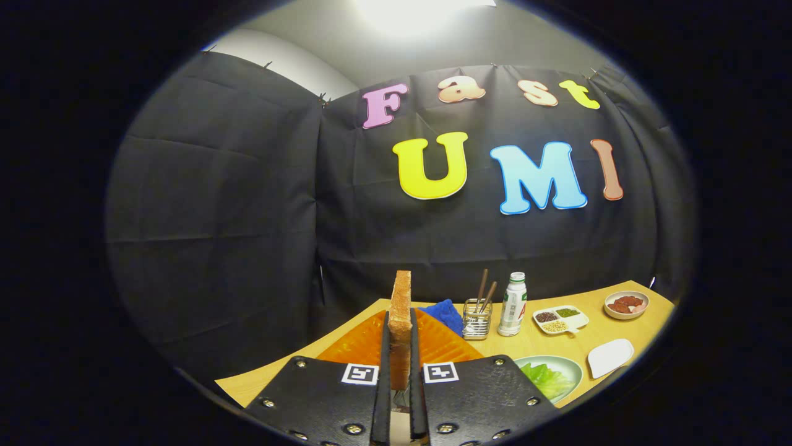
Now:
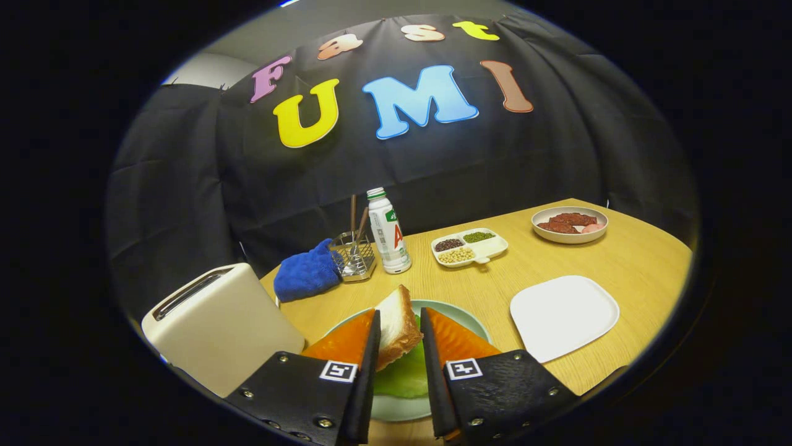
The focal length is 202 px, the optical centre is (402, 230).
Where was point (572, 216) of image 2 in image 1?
[629, 299]
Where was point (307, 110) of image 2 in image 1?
[433, 160]
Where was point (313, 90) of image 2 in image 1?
[440, 139]
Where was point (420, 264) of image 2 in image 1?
[526, 330]
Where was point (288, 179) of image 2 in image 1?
[403, 227]
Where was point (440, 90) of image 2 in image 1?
[560, 172]
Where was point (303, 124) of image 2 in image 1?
[427, 174]
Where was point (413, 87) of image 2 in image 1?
[537, 163]
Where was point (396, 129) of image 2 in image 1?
[519, 206]
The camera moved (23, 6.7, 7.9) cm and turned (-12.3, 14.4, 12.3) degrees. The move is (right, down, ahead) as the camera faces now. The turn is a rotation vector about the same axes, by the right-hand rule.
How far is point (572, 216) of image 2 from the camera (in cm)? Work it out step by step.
Same point in image 1: (629, 299)
Lens distortion: too large to triangulate
Depth by eye ≈ 41.2 cm
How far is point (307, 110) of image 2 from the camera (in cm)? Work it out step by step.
Same point in image 1: (433, 160)
Lens distortion: too large to triangulate
Depth by eye ≈ 59.3 cm
